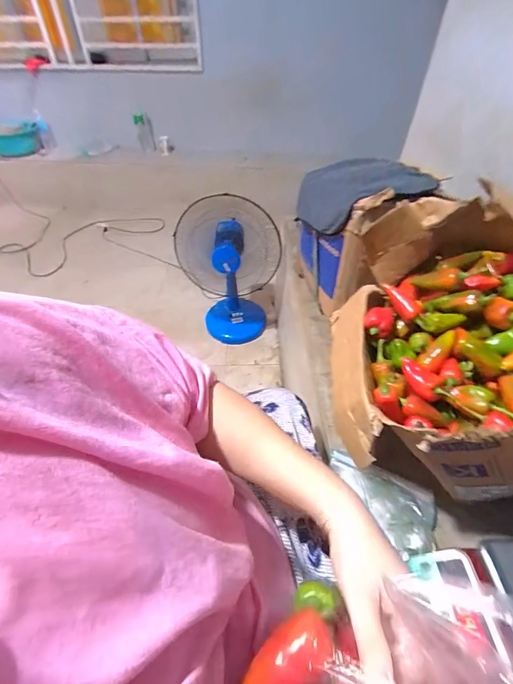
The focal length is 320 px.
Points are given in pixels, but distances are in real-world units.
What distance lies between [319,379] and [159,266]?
1.740 m

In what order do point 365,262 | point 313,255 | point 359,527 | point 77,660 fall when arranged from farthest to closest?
1. point 313,255
2. point 365,262
3. point 359,527
4. point 77,660

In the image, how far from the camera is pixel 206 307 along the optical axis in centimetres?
180.2

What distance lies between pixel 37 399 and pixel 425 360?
1.676 ft

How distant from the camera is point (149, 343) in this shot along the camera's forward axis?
0.327 metres

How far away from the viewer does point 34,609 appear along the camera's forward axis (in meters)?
0.149

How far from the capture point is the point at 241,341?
5.047 feet

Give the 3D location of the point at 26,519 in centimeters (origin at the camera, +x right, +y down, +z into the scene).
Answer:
(-11.6, 9.0, 16.0)

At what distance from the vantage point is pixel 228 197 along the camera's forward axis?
118.0cm

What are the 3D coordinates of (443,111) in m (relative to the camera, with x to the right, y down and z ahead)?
(0.582, -0.718, 0.987)

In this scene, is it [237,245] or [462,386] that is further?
[237,245]

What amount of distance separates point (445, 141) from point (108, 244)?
2.203 metres

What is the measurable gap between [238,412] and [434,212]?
0.481 m

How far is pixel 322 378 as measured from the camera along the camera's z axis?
788mm

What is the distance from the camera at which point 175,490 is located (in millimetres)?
244

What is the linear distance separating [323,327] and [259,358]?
0.587 meters

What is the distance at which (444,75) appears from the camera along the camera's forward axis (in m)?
0.902

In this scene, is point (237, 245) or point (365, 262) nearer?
point (365, 262)

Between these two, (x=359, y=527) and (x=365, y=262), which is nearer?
(x=359, y=527)

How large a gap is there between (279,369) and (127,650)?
1.268 meters

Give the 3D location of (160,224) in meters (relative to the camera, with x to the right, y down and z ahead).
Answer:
(-0.765, -0.936, 2.529)

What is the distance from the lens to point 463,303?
0.520m

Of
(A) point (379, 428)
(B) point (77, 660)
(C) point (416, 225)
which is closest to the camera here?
(B) point (77, 660)
